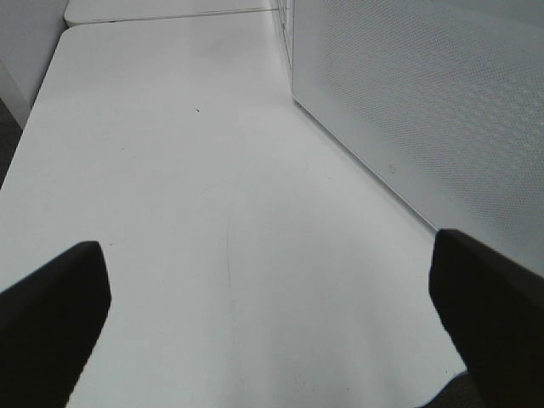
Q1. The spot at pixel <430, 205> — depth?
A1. Around 39.5 cm

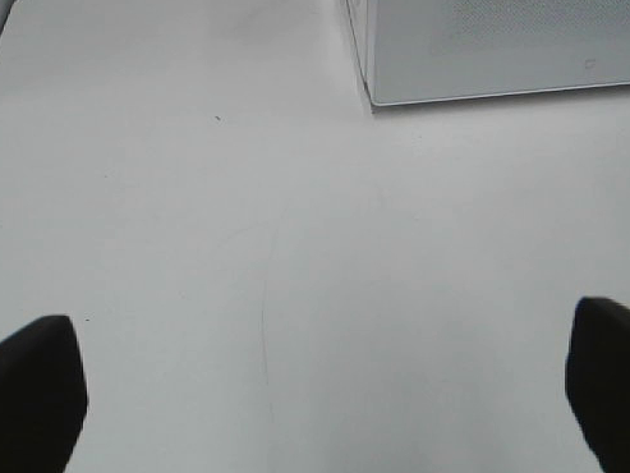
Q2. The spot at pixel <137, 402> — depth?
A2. Around 38.1 cm

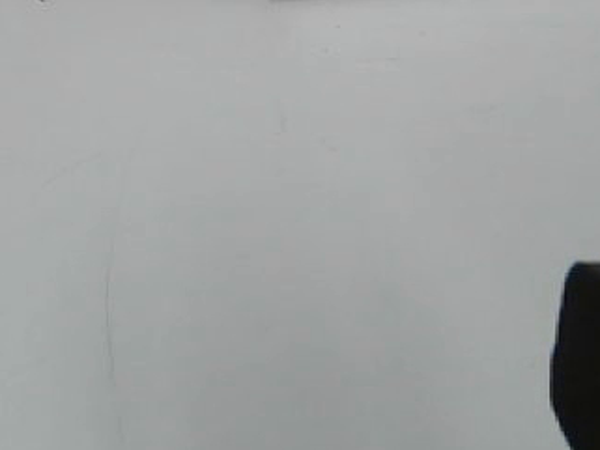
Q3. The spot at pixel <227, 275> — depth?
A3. Around 41.0 cm

